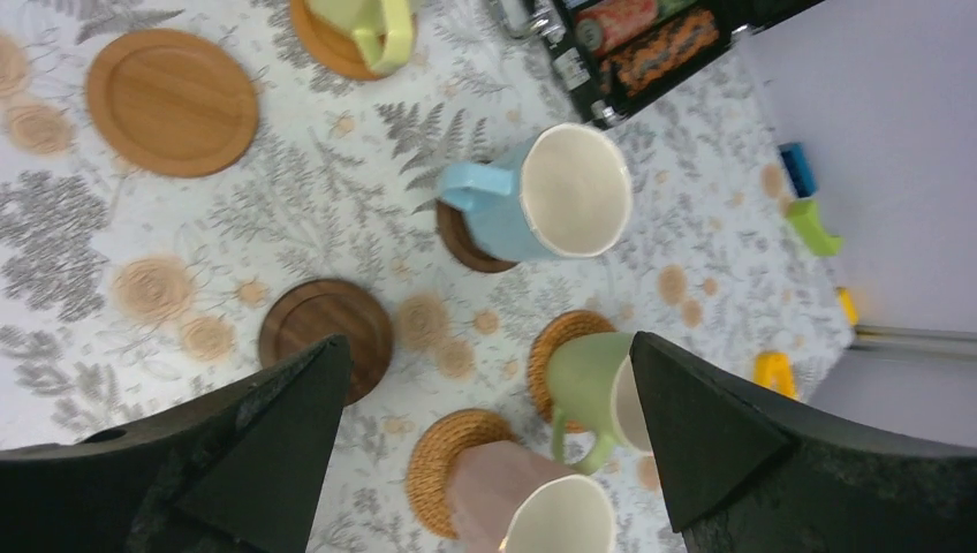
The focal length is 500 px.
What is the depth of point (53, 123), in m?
0.281
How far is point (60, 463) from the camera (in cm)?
5.1
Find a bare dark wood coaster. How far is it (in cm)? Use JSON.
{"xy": [327, 308], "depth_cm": 34.2}
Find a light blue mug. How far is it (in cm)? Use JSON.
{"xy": [568, 227], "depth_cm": 34.4}
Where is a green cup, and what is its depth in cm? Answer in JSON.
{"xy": [591, 386], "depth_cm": 34.6}
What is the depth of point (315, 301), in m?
0.338
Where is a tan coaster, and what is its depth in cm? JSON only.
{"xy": [472, 426], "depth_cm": 39.2}
